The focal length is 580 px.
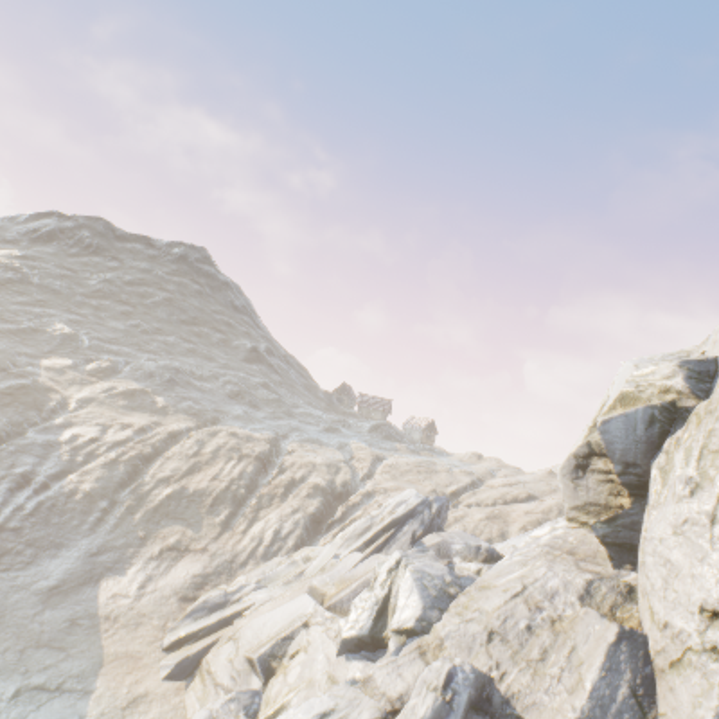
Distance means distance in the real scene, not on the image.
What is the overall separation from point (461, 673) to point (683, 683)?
6.84m

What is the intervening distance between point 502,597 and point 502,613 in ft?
2.54

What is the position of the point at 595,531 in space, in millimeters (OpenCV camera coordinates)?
(9523, 6805, 24095)

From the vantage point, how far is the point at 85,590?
35599mm

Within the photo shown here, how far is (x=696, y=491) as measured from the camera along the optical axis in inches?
734

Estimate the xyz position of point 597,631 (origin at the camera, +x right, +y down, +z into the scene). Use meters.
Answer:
(7.96, 9.00, 20.34)

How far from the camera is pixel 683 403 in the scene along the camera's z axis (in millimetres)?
22572

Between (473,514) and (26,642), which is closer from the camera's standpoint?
(26,642)

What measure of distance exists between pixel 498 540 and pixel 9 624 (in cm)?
3051

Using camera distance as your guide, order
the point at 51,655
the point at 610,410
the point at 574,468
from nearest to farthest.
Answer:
the point at 610,410
the point at 574,468
the point at 51,655

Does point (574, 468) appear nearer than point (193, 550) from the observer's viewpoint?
Yes

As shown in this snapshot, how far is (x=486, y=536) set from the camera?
1699 inches

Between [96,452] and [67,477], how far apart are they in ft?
15.3

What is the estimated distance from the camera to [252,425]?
6836 centimetres

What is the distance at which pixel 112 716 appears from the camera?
1059 inches

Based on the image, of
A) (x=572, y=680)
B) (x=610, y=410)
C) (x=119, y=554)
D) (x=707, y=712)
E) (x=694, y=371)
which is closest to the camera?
(x=707, y=712)

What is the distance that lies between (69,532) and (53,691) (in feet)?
45.2

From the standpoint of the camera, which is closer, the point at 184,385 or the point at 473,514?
the point at 473,514

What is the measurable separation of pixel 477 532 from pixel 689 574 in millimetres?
27031

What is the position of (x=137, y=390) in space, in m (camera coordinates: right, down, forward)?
(-24.77, 3.28, 64.64)

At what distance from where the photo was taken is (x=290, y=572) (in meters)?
37.8

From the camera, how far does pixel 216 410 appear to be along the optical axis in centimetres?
6929

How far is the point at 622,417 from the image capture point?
23.6 metres
